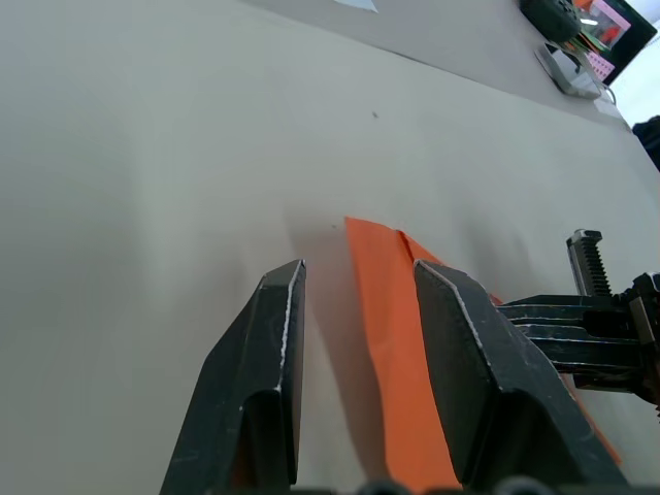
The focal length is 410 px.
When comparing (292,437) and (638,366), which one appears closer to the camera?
(292,437)

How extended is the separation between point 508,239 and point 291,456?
0.679 feet

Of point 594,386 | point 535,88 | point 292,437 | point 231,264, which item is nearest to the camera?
point 292,437

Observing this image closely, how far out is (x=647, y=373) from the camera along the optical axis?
15.7cm

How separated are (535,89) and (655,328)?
1.051 feet

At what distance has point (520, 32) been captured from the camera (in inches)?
18.53

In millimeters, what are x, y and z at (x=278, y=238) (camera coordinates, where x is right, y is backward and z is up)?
(-19, -150, 3)

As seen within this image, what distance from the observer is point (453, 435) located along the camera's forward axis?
71 mm

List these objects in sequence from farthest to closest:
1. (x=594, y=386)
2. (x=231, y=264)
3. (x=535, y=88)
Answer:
(x=535, y=88) → (x=594, y=386) → (x=231, y=264)

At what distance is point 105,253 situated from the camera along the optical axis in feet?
0.376

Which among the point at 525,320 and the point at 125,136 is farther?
the point at 525,320

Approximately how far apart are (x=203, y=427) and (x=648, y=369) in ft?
0.573

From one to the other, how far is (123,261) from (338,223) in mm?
83

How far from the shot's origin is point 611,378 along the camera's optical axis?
167mm

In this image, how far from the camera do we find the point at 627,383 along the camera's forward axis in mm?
167

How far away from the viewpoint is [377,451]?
130 mm

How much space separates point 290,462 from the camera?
0.066m

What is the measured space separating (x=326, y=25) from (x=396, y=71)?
0.052 m

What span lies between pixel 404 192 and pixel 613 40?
0.825 metres

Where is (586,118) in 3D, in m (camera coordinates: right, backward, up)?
(0.287, -0.449, 0.144)

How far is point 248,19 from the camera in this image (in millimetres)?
203

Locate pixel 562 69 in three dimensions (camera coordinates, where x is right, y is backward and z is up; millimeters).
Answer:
(259, -446, 197)

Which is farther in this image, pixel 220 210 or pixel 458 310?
pixel 220 210
